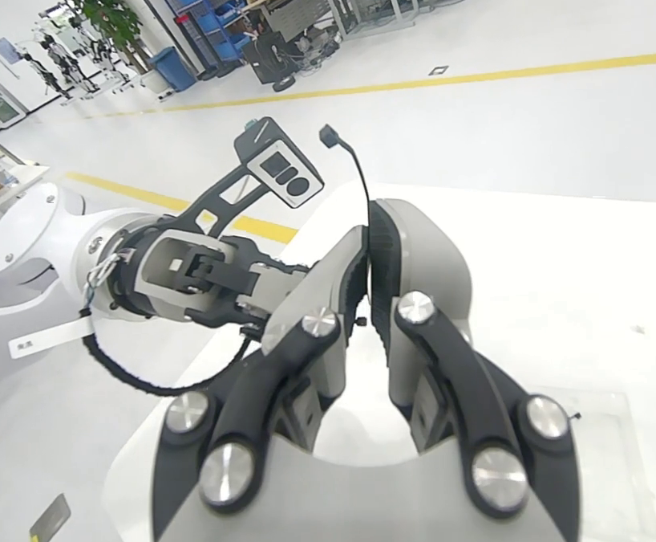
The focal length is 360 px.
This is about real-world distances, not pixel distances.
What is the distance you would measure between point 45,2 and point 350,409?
746.0 cm

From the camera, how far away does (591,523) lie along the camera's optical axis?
27.5 cm

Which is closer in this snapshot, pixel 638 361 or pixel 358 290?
pixel 358 290

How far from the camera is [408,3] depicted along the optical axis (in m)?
3.27

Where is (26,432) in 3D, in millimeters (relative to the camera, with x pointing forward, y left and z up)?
(1821, 1281, -669)

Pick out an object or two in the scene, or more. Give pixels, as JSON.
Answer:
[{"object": "zip tie", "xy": [365, 182]}]

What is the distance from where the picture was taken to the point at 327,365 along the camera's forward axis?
0.09 metres

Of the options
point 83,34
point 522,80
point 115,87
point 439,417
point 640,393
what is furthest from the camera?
point 115,87

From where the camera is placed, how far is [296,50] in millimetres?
3533

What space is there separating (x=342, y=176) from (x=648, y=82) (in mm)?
1536

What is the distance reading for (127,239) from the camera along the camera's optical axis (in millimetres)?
257

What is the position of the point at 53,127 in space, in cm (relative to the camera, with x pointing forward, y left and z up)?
(555.8, 404.1, 219.3)

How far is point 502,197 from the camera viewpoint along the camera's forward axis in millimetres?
487

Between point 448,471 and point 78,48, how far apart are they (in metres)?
7.50

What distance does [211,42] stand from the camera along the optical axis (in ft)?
14.61

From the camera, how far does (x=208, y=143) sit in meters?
3.24

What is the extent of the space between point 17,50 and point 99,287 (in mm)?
7414

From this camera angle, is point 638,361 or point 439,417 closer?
point 439,417
